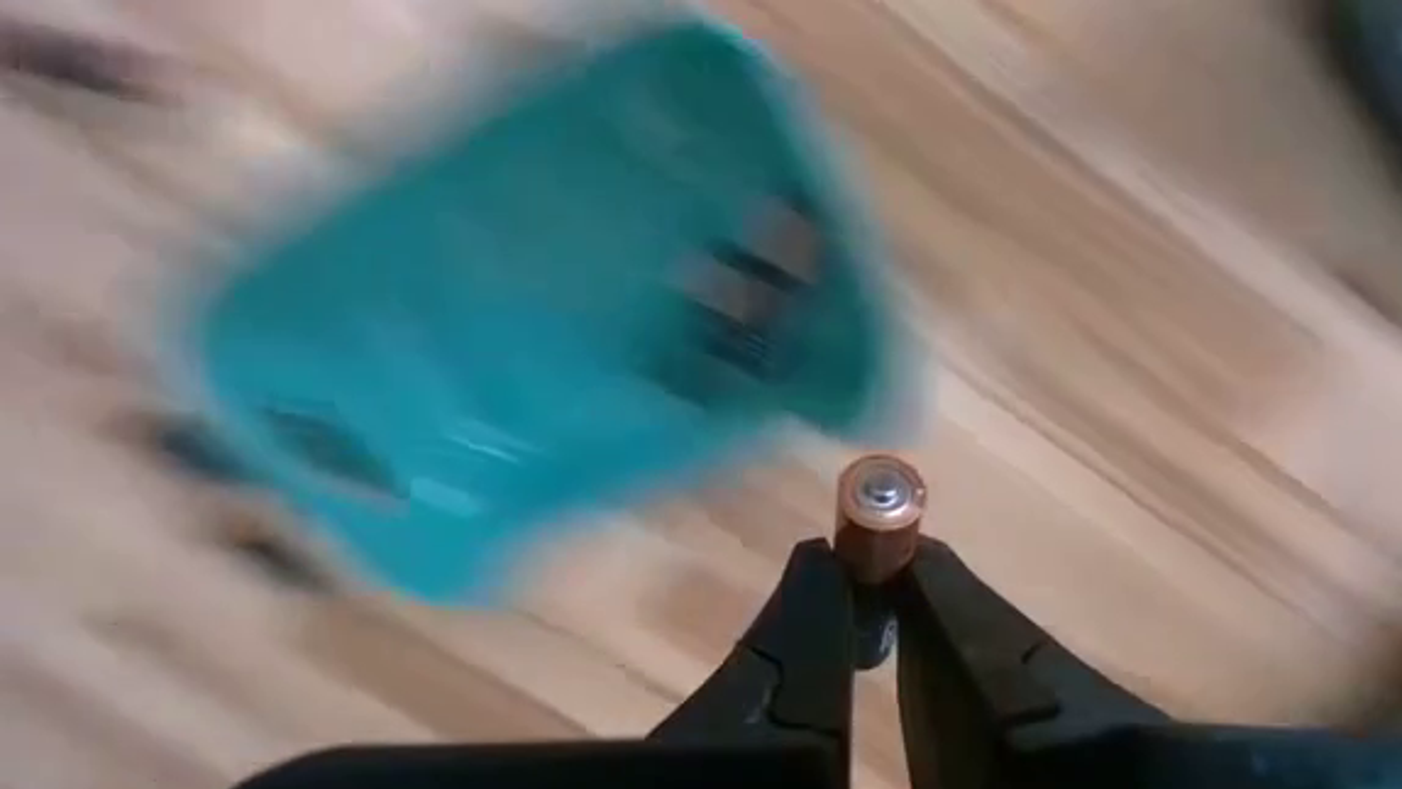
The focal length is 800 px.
From the look of it, the teal tray at (x=541, y=291) is 234 mm from the camera.
To grasp the teal tray at (x=541, y=291), the gripper must open about 119 mm.
The direct distance between the teal tray at (x=541, y=291) and the silvery cap at (x=882, y=499) works out to 176 mm.
The depth of the silvery cap at (x=882, y=499) is 89 mm.
